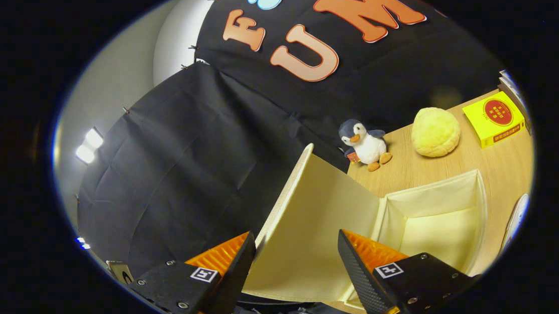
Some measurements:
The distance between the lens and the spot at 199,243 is 681 millimetres.
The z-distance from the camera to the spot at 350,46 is 479 millimetres.
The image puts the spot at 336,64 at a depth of 595 millimetres.
